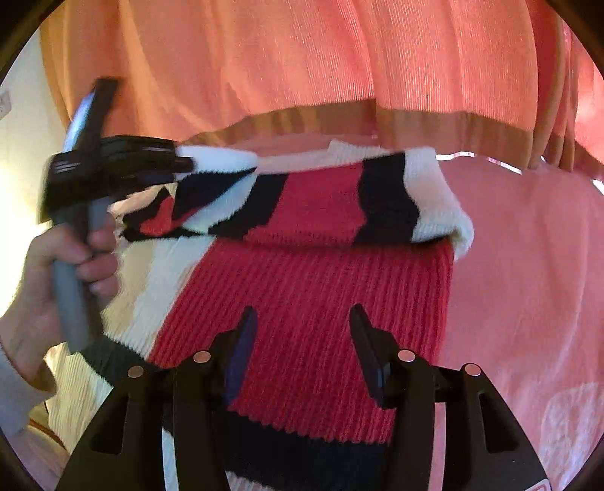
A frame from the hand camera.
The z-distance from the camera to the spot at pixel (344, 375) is 131 millimetres.
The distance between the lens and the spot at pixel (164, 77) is 299 millimetres.
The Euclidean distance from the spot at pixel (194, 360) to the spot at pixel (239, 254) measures 152 millimetres.
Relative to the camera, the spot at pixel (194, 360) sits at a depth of 74 millimetres.
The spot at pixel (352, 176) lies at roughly 256 millimetres from the camera.
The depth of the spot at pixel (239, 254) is 220 millimetres.
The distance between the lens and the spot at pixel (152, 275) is 231 millimetres.
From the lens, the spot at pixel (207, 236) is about 252 millimetres away.
